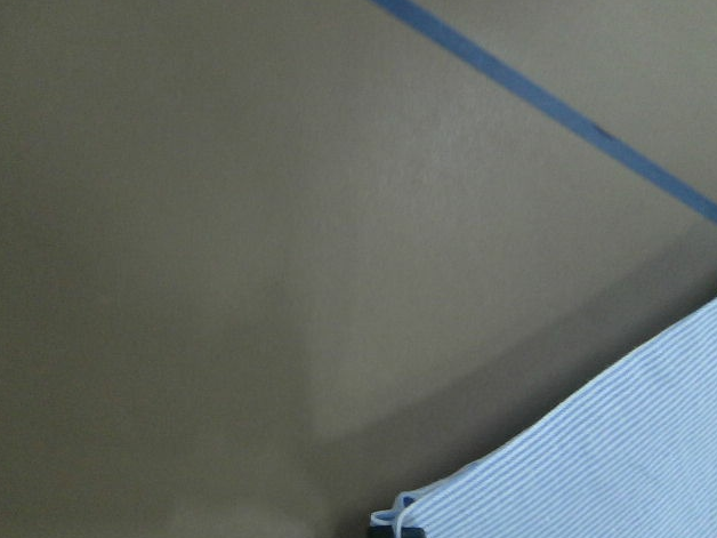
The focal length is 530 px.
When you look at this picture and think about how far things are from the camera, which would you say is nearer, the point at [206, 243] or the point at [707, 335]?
The point at [206, 243]

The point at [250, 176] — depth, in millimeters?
177 mm

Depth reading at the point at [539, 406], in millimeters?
213 mm

